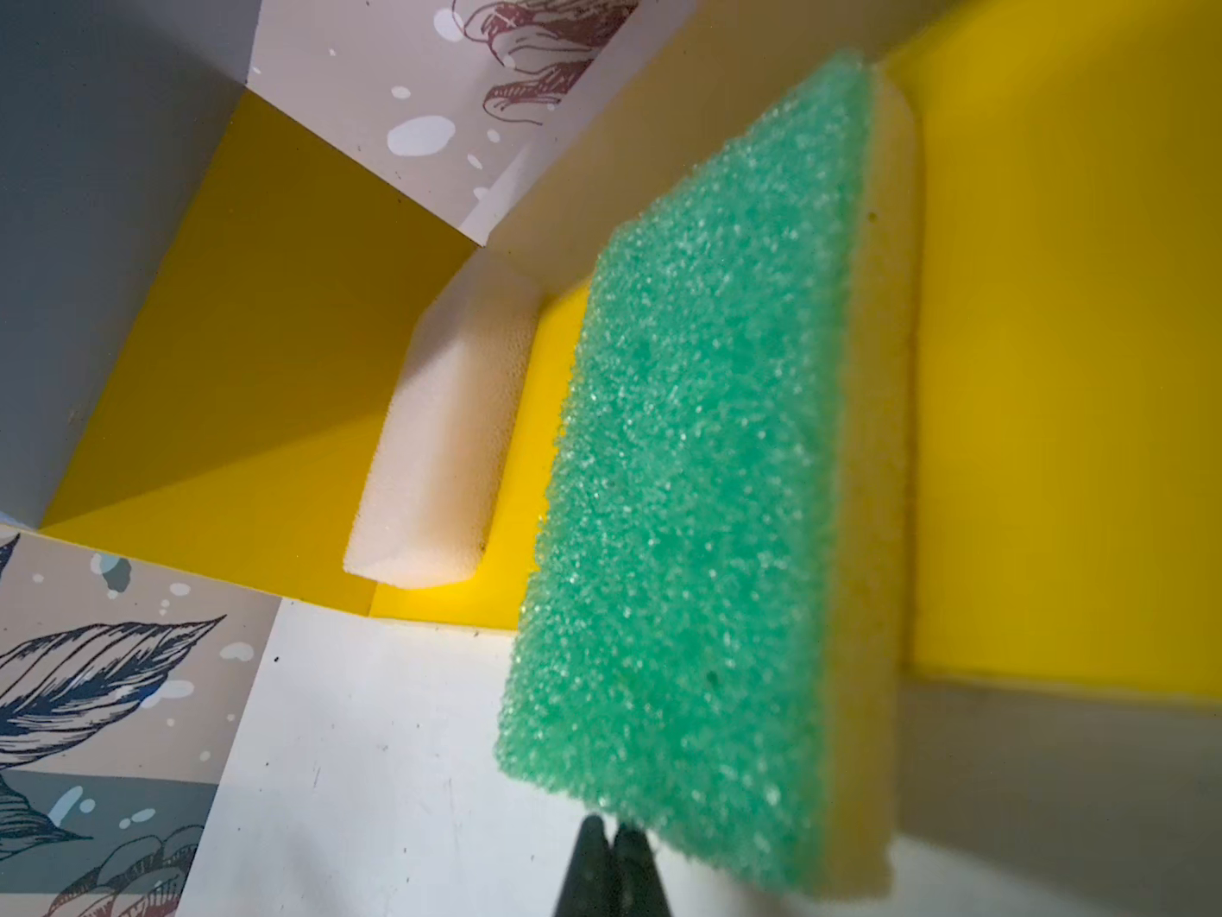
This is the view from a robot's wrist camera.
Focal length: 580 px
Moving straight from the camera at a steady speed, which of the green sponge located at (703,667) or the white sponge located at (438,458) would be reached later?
the white sponge
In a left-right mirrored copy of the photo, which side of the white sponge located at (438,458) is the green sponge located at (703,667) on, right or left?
left
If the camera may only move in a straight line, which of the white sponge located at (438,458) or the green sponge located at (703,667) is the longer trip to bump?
the white sponge
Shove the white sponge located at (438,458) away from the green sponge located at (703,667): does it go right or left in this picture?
left
